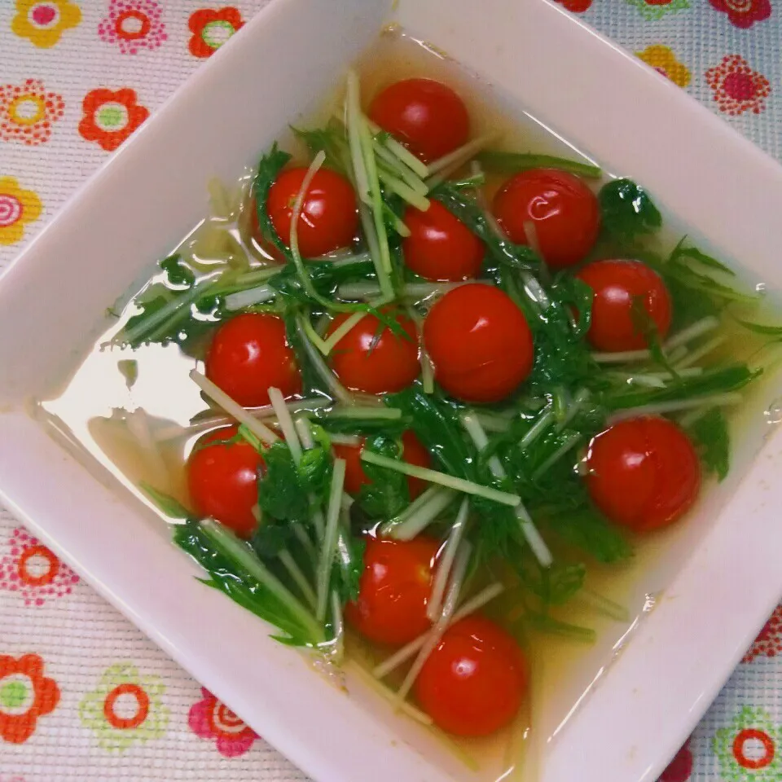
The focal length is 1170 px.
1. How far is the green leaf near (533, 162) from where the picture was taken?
30.1 centimetres
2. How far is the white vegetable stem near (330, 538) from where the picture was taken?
27.1 centimetres
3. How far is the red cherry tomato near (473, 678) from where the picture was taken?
26.6 centimetres
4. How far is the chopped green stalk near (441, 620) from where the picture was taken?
27.7 centimetres
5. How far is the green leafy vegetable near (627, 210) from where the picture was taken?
29.0 centimetres
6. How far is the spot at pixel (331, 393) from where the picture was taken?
28.3 centimetres
